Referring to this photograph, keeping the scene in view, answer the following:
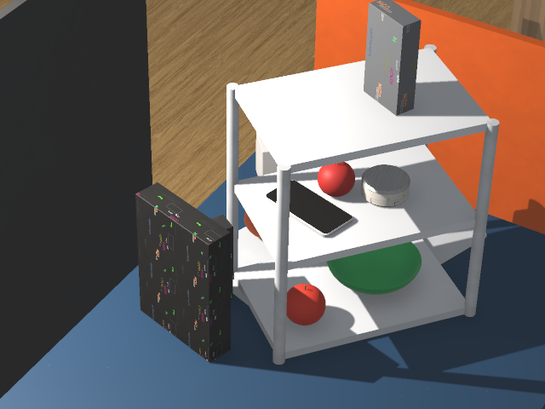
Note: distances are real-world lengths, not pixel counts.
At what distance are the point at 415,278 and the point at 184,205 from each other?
0.50 m

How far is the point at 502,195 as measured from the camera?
339.0 centimetres

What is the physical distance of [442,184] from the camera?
2.88 meters

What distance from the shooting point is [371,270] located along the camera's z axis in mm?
3002

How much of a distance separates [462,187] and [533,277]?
0.45m

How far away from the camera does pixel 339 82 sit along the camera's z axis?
277.1cm

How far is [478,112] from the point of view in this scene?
2706 mm

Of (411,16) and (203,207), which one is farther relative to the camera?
(203,207)

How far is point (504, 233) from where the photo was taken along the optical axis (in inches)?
123.15

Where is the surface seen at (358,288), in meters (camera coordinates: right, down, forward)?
(0.152, 0.149, 2.906)

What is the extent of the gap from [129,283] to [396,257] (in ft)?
1.62

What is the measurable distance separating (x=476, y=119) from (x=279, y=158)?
0.34 m

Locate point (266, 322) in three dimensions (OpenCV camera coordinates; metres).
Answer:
(-0.010, 0.209, 2.891)

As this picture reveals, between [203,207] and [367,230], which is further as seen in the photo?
[203,207]

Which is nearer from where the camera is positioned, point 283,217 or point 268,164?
point 283,217

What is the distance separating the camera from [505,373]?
9.259 feet

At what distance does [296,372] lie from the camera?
9.235 feet
